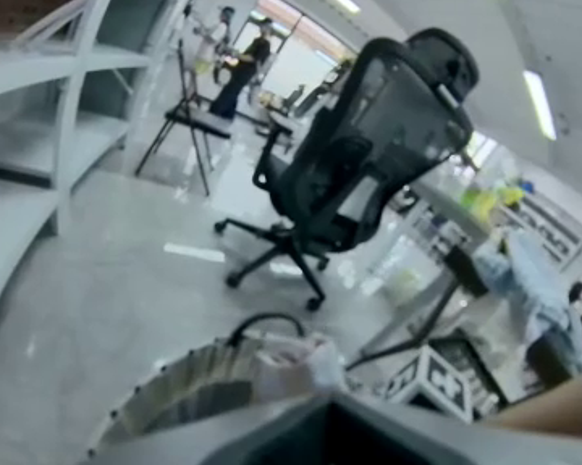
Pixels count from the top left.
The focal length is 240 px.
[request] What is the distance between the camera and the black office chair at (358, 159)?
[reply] about 81.5 cm
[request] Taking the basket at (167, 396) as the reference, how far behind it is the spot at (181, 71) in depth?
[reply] about 85.9 cm
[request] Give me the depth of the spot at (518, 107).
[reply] about 257.0 cm
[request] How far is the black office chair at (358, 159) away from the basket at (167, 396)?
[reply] about 82.2 cm
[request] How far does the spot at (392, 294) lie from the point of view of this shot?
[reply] about 157.2 cm
